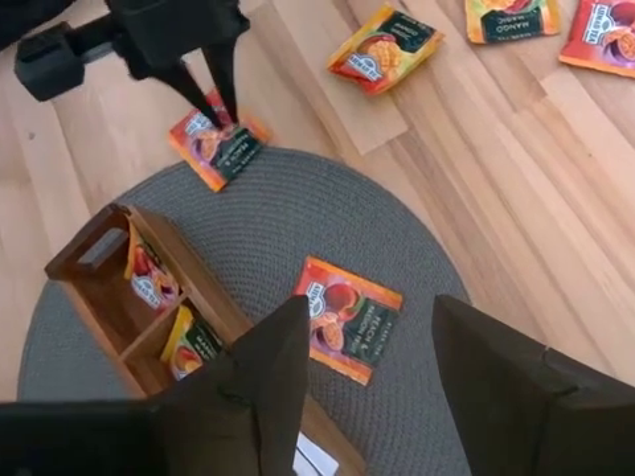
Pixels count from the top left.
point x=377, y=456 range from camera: 11 in.
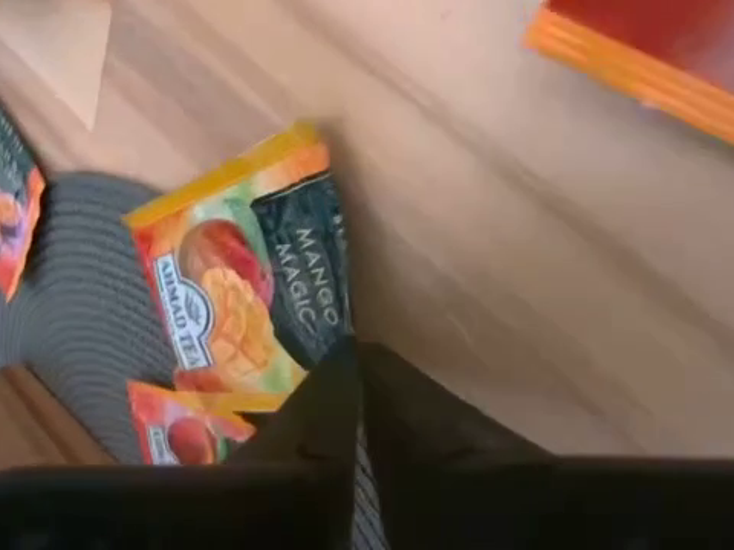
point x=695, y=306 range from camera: 3 in.
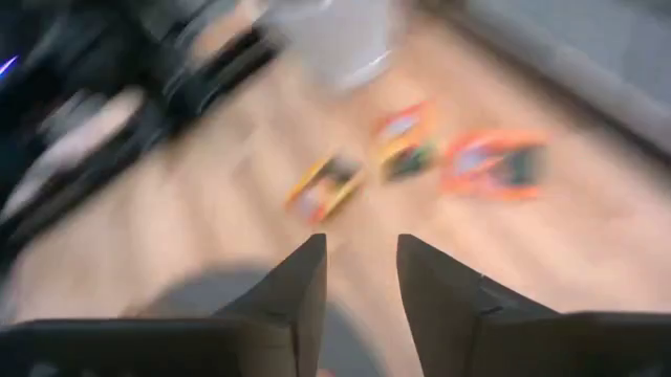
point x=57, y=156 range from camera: 24 in.
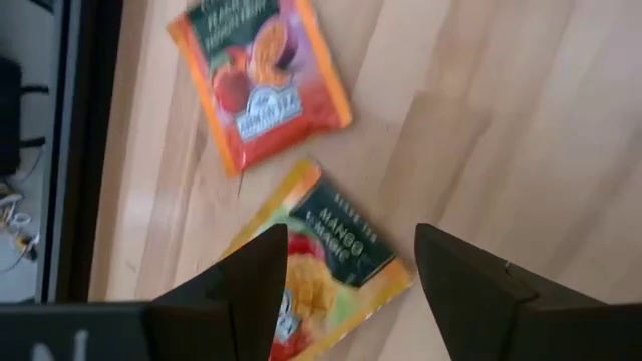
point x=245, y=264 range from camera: 3 in.
